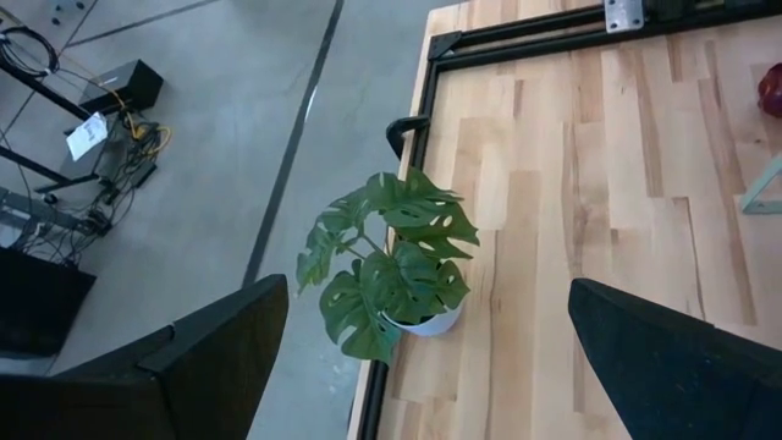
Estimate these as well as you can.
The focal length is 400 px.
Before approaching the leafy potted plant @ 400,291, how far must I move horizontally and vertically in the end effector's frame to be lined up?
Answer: Left: 6 millimeters; down: 124 millimeters.
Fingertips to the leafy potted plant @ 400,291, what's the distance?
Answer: Roughly 251 millimeters.
